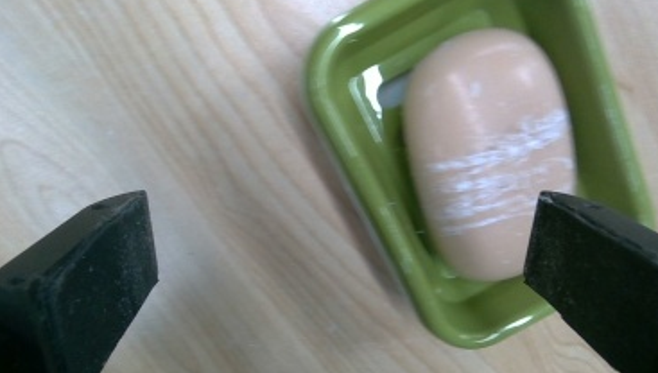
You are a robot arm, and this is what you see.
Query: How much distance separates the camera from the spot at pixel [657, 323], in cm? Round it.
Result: 6 cm from the camera.
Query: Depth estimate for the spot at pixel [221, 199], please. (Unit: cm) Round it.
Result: It's 16 cm away.
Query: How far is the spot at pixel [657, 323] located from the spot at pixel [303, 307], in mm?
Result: Roughly 131 mm.
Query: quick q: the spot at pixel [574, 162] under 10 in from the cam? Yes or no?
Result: Yes
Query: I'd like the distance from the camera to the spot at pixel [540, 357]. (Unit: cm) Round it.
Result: 19 cm from the camera.
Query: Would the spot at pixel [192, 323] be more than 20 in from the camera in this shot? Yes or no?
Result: No
